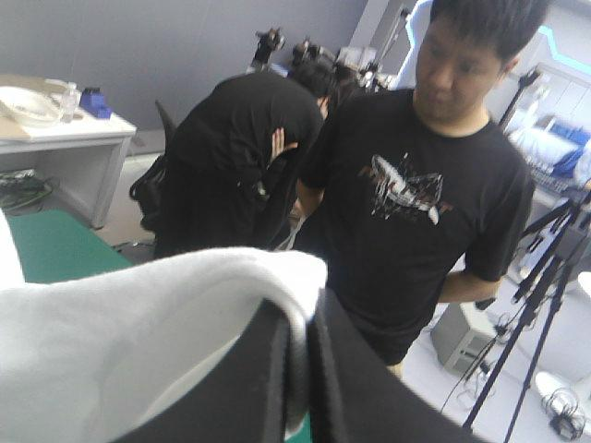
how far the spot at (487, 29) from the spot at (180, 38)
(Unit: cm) 247.3 centimeters
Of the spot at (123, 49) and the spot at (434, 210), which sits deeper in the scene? the spot at (123, 49)
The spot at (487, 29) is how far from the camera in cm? 66.9 centimeters
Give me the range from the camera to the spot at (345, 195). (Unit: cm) 94.6 centimeters
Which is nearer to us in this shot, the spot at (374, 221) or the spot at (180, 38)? the spot at (374, 221)
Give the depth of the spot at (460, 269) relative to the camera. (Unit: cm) 103.1 centimeters
